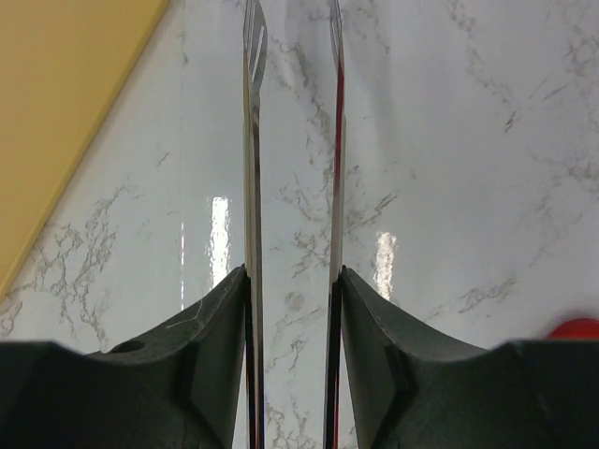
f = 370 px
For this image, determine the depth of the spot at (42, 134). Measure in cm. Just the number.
24.9
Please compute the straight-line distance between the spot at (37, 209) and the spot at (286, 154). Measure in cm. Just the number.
18.1
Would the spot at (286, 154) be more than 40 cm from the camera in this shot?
No.
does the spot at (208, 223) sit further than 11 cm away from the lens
Yes.
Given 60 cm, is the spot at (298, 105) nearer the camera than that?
Yes.
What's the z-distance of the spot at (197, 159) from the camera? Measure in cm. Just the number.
24.1
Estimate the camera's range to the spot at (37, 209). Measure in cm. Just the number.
25.6
